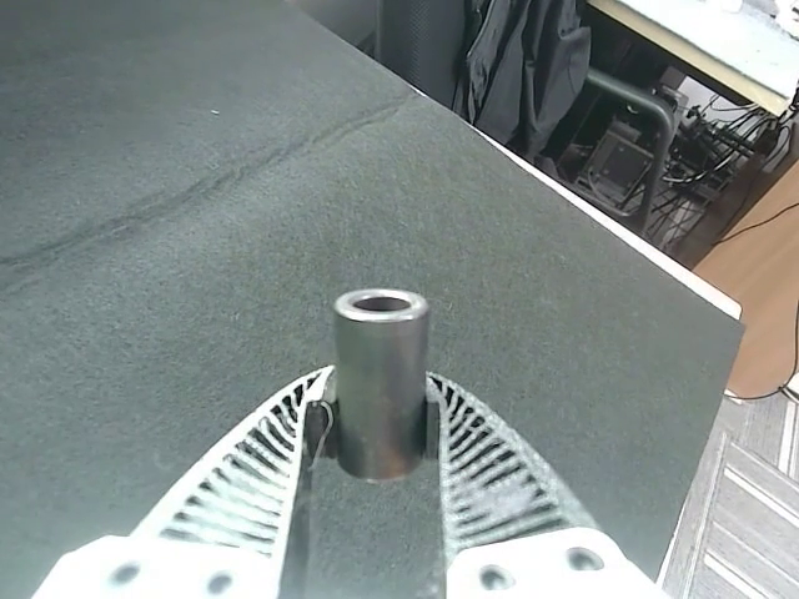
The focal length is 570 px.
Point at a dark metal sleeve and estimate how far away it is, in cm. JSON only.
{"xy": [381, 323], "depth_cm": 11.3}
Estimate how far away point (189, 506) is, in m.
0.089
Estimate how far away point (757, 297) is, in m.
1.071
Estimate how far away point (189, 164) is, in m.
0.343
